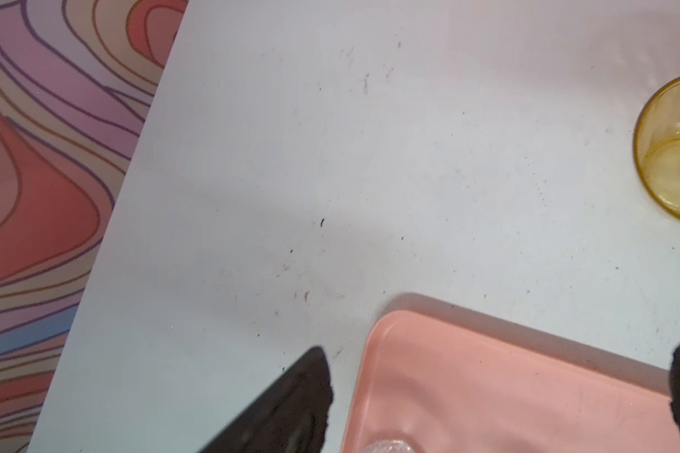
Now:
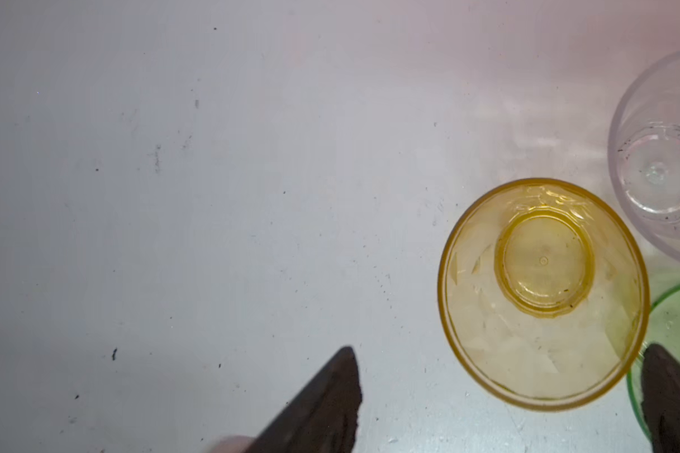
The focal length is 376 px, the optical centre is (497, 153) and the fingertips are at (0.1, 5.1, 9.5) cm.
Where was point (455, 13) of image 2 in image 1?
out of view
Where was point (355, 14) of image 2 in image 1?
out of view
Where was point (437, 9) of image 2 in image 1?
out of view
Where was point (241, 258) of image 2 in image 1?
[425, 159]
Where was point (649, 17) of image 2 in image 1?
out of view
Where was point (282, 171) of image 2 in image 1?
[462, 98]
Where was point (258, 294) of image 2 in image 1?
[437, 187]
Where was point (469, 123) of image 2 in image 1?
[620, 69]
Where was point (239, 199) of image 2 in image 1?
[427, 116]
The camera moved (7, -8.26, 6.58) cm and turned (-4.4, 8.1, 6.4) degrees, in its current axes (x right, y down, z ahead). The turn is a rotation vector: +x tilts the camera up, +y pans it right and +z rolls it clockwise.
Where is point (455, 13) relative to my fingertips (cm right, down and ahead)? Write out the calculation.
In image 1: out of view, so can't triangulate
Depth: about 27.3 cm
Right of the camera: about -3.0 cm
Down from the camera: about -9.5 cm
From the fingertips = (right, down, depth) - fingertips = (-3.0, -9.5, 27.3) - (0.1, 5.1, 9.5) = (-3.1, -14.6, 17.8) cm
Would closing now pinch that exact spot? no
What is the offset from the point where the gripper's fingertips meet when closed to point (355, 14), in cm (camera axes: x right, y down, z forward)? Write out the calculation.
In image 1: out of view, so can't triangulate
Depth: about 28.6 cm
Right of the camera: about -10.8 cm
Down from the camera: about -9.8 cm
From the fingertips = (right, down, depth) - fingertips = (-10.8, -9.8, 28.6) - (0.1, 5.1, 9.5) = (-10.9, -14.9, 19.1) cm
Would closing now pinch that exact spot? no
